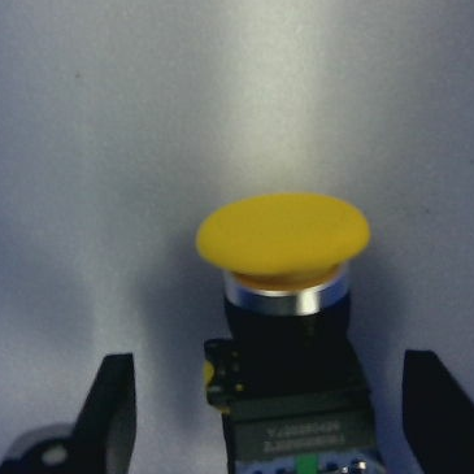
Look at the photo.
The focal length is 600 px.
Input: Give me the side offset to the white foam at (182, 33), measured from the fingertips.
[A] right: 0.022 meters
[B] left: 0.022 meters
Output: B
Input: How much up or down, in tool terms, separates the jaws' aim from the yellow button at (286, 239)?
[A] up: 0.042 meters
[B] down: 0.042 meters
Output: A
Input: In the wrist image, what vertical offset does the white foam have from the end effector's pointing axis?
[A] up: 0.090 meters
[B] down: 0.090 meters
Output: A
